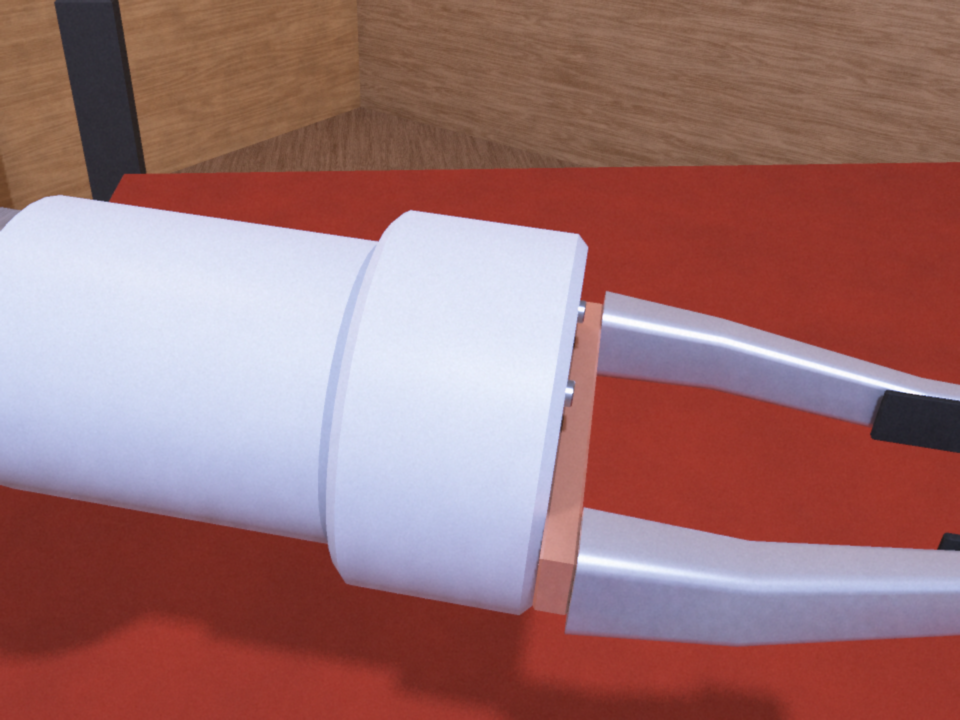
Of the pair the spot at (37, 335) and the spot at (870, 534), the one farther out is the spot at (870, 534).
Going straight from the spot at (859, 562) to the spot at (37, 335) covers 14.9 cm.
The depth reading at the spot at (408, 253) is 17.6 cm.
